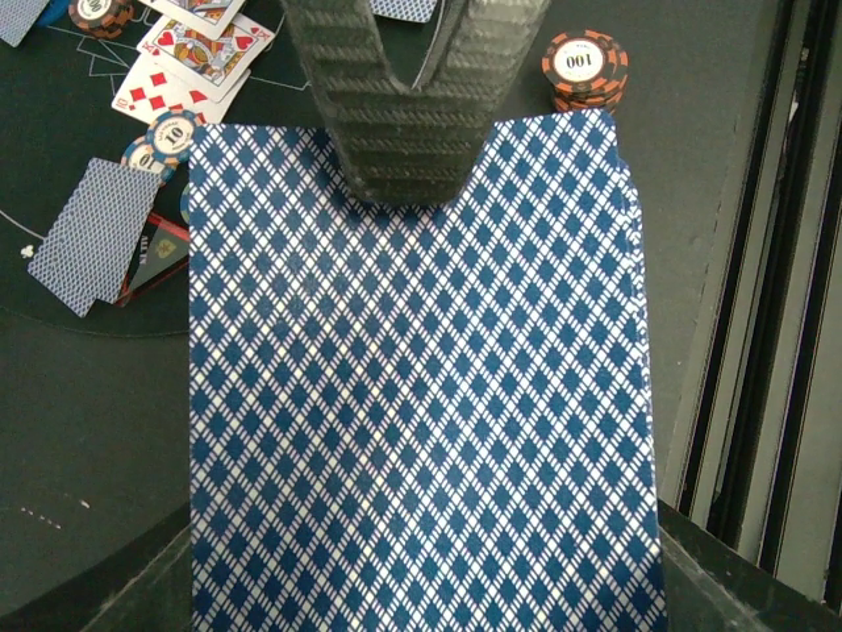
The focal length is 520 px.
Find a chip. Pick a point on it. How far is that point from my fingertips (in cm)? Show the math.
Where the fingertips would meet: pixel (426, 497), depth ≈ 9.6 cm
Chip: pixel (171, 132), depth ≈ 33.7 cm
Forward = object depth - fingertip depth = 33.7 - 9.6 = 24.1 cm
Right of the fingertips ≈ -16.6 cm
Down from the fingertips ≈ -15.6 cm
Straight-line distance = sqrt(forward^2 + right^2 + down^2) = sqrt(24.1^2 + (-16.6)^2 + (-15.6)^2) = 33.2 cm
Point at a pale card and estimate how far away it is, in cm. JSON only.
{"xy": [212, 66], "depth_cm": 34.6}
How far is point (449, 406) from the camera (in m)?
0.072
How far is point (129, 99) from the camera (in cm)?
35.2
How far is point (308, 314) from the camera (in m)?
0.073
